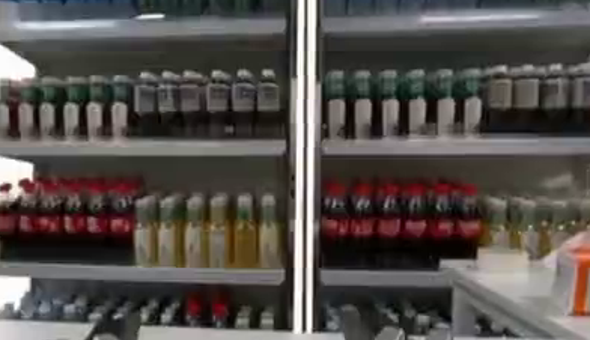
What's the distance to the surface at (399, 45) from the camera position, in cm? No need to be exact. 157 cm
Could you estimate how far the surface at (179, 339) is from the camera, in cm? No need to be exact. 59 cm
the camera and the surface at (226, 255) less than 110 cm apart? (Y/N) N
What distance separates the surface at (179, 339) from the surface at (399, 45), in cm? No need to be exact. 122 cm
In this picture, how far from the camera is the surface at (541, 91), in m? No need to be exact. 1.46 m
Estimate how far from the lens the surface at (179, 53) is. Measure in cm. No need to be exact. 160 cm
